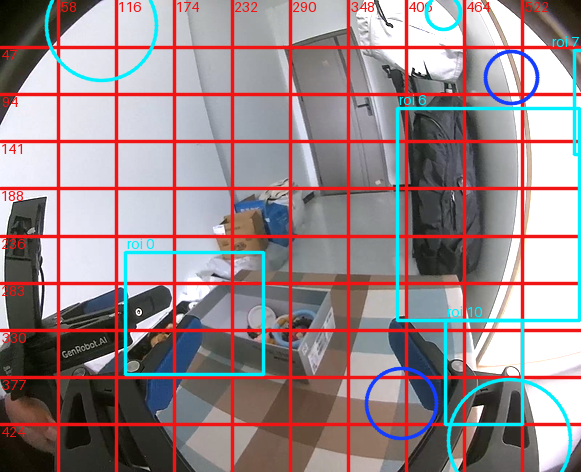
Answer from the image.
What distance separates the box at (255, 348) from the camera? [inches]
8.7 in

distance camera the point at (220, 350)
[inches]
10.5 in

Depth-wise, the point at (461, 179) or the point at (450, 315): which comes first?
the point at (450, 315)

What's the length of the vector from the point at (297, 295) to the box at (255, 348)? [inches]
3.7 in

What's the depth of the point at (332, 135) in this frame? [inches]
90.0 in

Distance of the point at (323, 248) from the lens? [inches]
57.3 in

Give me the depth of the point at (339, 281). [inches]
15.2 in

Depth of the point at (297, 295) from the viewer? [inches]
11.5 in

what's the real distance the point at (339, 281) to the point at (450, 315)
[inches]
7.8 in

